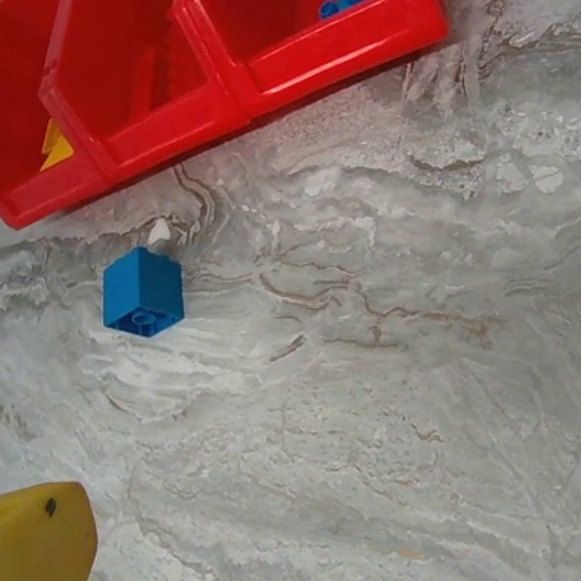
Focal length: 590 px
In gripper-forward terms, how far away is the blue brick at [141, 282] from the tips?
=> 231 mm.
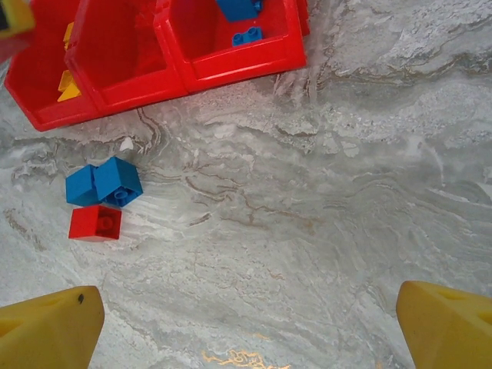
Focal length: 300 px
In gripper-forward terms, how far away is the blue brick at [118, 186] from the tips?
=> 200 mm.
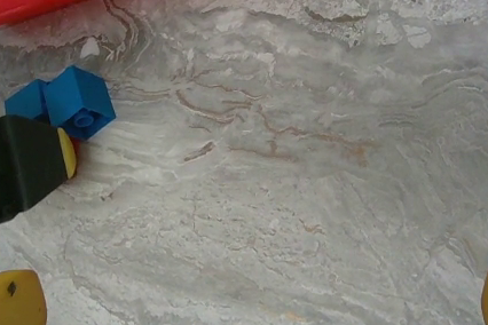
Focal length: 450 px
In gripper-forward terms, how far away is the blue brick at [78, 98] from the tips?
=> 216 mm.
